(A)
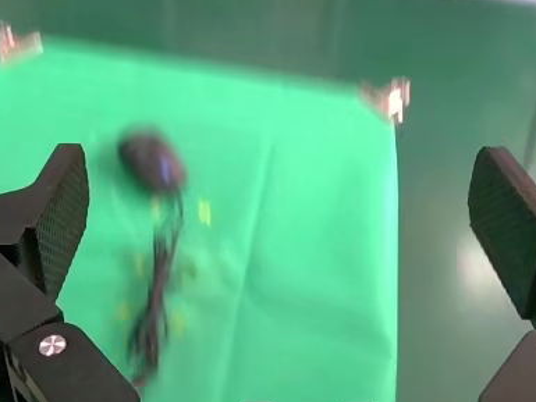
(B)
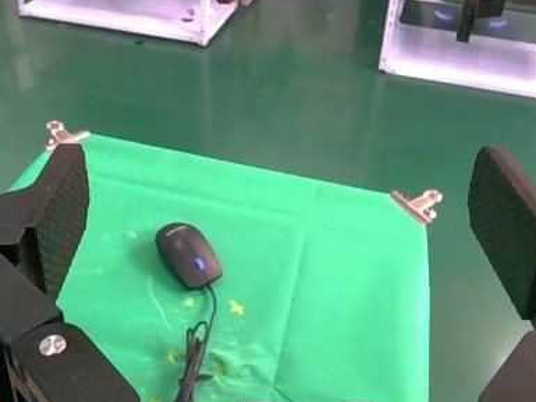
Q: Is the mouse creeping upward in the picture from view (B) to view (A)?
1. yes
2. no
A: 1. yes
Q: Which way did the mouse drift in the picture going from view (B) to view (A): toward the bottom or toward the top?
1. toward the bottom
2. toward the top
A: 2. toward the top
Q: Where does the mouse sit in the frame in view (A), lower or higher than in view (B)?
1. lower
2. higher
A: 2. higher
